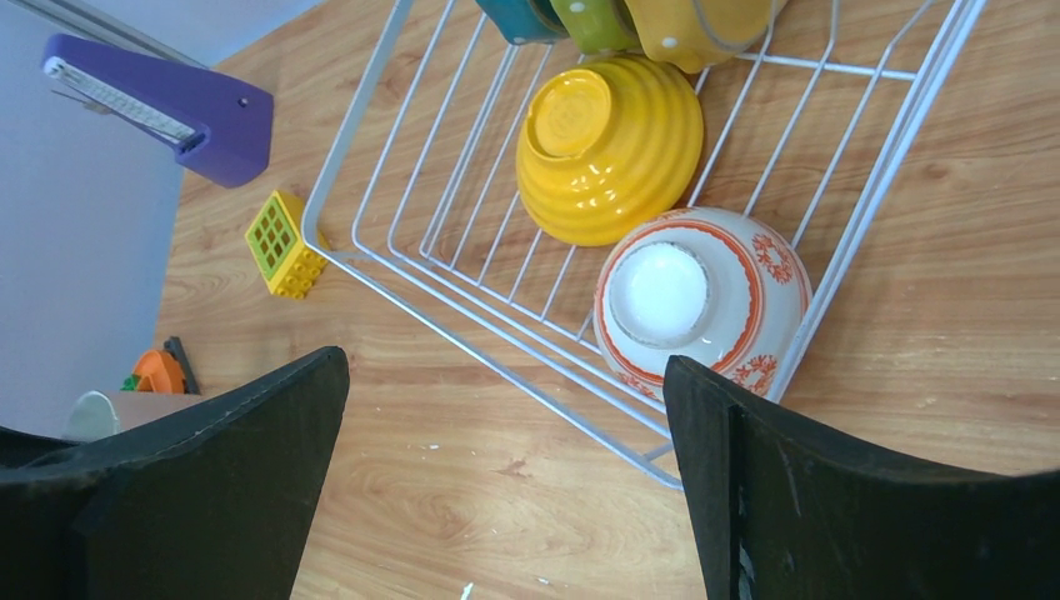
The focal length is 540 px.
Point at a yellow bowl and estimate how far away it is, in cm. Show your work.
Position in the image: (609, 149)
Endpoints: (522, 199), (693, 90)
Size in pixels = √((693 − 522)² + (199 − 90)²) = 203 px
True size ≈ 11.8 cm
Distance = focal length × true size ÷ size in pixels = 540 × 11.8 ÷ 203 = 31.4 cm
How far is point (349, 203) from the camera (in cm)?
52.5
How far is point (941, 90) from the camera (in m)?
0.270
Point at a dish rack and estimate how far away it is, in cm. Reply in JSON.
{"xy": [446, 250], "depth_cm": 43.9}
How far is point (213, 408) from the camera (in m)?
0.099
